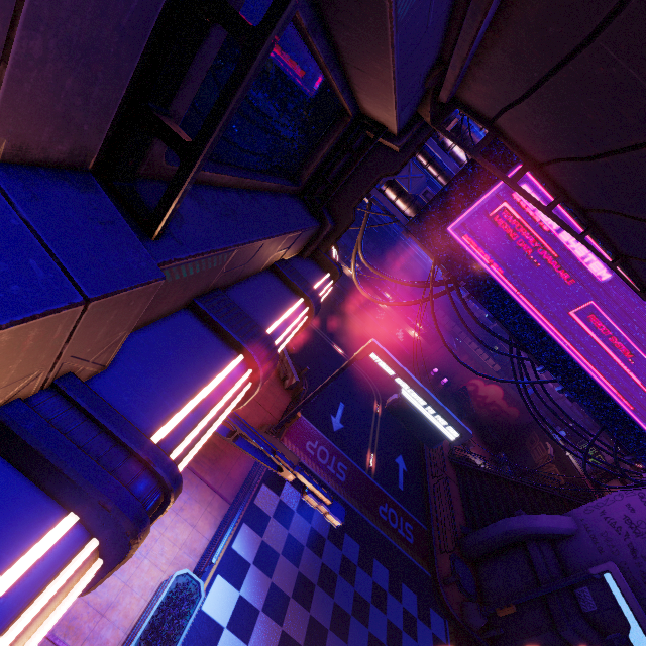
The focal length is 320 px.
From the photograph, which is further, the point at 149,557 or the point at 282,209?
the point at 149,557

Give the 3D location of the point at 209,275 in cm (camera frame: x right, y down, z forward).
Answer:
(-90, -38, 256)

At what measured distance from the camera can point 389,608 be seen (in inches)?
535

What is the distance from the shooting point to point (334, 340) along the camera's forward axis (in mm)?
27844

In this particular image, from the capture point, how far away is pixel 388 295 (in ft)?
116

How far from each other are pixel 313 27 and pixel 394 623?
1835 centimetres

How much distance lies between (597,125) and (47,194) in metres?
3.83

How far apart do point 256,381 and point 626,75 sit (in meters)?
3.37

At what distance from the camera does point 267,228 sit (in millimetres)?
3297

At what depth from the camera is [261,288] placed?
3.86m

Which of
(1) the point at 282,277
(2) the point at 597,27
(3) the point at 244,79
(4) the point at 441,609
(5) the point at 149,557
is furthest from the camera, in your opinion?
(4) the point at 441,609

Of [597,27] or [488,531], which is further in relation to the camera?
[488,531]

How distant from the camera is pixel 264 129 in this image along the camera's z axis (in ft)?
10.1

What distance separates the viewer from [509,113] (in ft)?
12.0

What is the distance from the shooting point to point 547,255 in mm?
9852

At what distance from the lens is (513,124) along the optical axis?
3807 mm

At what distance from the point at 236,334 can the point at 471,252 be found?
10061 mm

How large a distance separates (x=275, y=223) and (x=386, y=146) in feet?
9.33

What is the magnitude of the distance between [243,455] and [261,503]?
197cm

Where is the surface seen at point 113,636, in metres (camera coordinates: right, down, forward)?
(-4.99, 7.47, 7.70)

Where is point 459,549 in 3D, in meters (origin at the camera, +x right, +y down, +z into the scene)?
(8.20, 13.59, 19.38)

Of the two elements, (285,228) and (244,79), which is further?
(285,228)

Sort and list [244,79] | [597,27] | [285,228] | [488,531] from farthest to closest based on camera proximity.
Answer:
[488,531] → [285,228] → [597,27] → [244,79]
